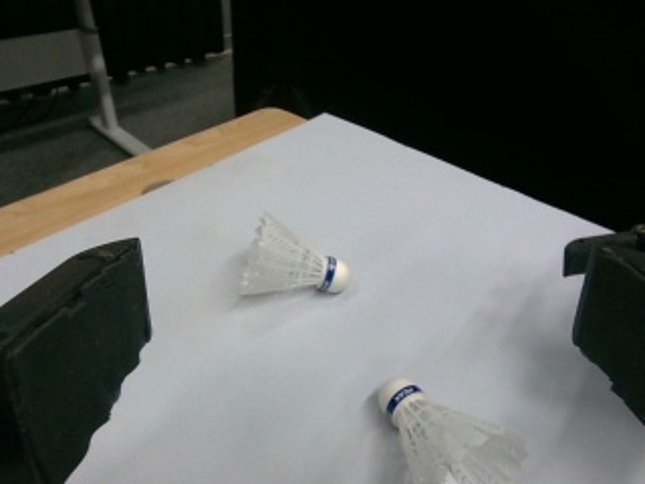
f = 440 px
the spot at (418, 174) depth from viewpoint: 493 millimetres
the wooden strip at (45, 206) camera distance: 420 millimetres
the spot at (29, 124) depth estimate: 1765 millimetres
the spot at (45, 162) z-depth: 1568 millimetres
deeper object, the spot at (275, 69) vs the spot at (414, 460): the spot at (275, 69)
further back: the spot at (61, 142) or the spot at (287, 115): the spot at (61, 142)
